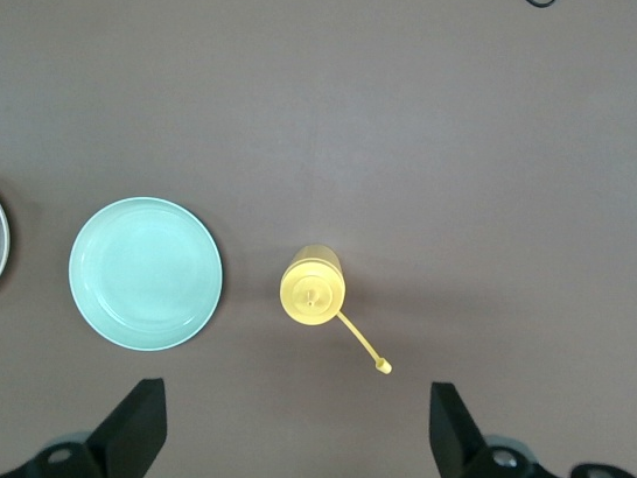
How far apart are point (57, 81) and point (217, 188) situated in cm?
25.3

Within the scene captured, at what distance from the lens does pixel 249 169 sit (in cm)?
58.9

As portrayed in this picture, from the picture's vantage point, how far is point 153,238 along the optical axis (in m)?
0.595

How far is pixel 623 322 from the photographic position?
0.580 m

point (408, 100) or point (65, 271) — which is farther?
point (65, 271)

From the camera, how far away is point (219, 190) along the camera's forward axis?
594mm

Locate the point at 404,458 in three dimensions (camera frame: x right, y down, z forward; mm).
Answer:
(116, 298, 611)

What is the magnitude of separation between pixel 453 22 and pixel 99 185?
506mm

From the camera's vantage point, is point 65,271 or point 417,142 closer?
point 417,142

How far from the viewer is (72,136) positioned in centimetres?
59.9

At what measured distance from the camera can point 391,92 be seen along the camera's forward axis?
57.2 cm

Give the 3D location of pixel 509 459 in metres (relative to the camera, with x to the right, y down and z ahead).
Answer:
(0.044, 0.051, 0.103)

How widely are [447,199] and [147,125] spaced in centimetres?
40.3

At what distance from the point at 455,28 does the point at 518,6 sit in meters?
0.084

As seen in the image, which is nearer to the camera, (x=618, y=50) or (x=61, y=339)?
(x=618, y=50)

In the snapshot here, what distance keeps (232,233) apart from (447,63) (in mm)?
353

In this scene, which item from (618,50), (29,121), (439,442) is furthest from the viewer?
(29,121)

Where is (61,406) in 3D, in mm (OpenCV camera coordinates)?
(-353, 230, 631)

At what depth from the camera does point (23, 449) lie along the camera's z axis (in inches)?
25.14

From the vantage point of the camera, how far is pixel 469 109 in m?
0.568

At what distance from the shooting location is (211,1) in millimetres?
574

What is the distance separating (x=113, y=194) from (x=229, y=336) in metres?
0.243

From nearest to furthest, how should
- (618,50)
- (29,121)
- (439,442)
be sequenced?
(439,442), (618,50), (29,121)
